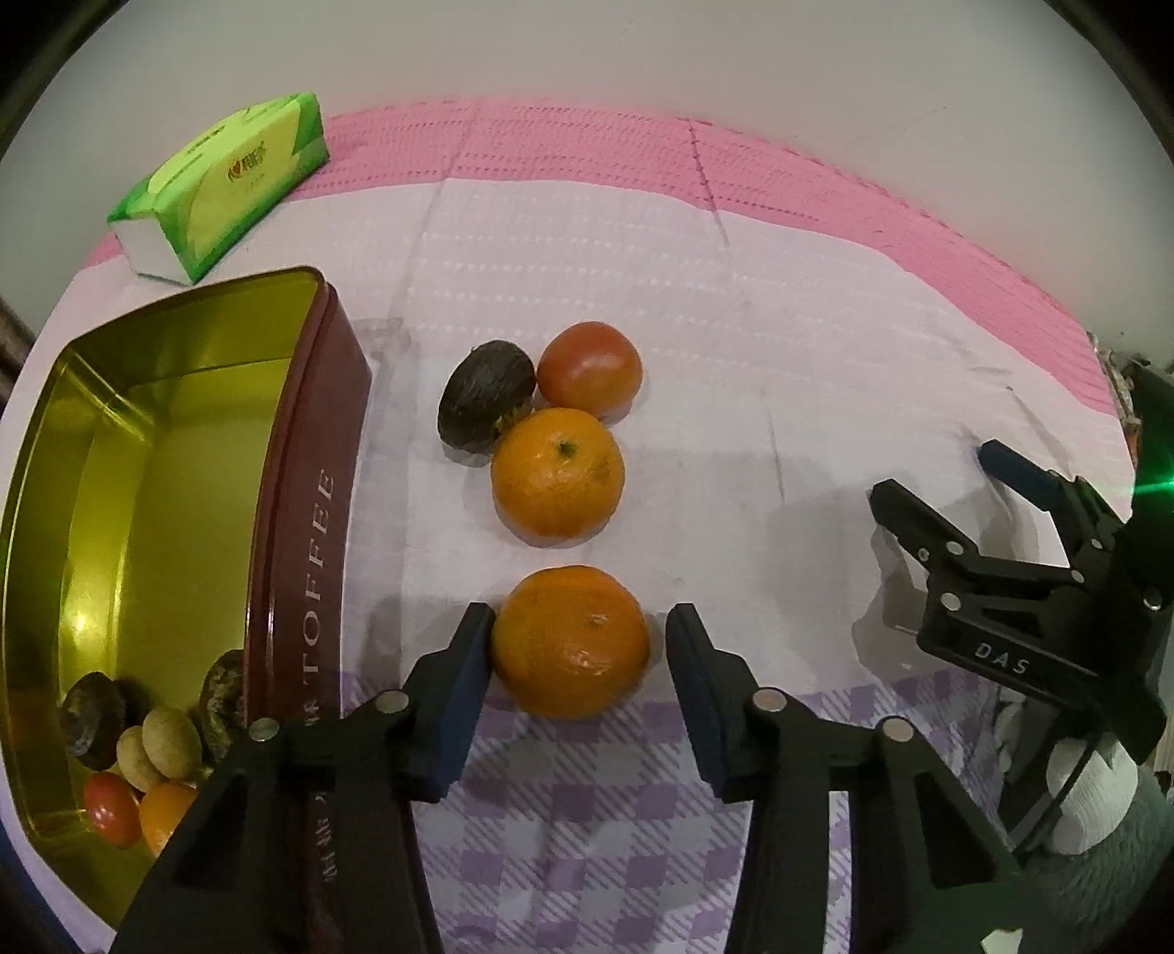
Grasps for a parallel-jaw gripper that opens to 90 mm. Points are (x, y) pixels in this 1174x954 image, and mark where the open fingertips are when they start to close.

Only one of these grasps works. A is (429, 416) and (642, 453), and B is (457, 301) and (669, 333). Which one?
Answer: A

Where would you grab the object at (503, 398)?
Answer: [[413, 432], [667, 432]]

